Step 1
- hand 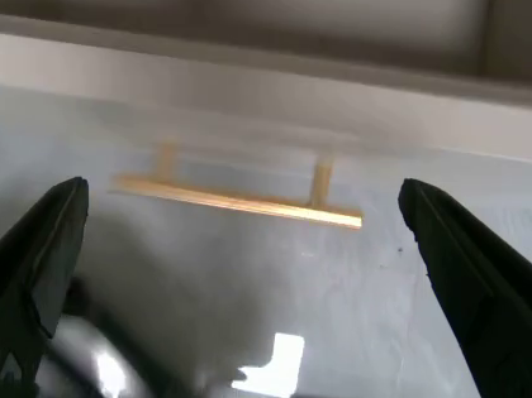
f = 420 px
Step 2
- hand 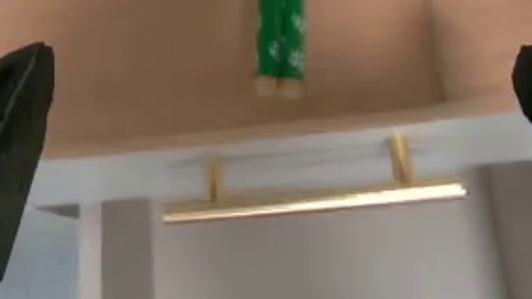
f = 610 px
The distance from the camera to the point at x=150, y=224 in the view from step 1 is 64.2 cm.
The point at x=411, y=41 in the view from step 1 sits 31.7 cm from the camera.
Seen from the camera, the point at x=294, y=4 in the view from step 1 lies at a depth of 30.9 cm.
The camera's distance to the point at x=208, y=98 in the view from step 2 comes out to 18.9 cm.
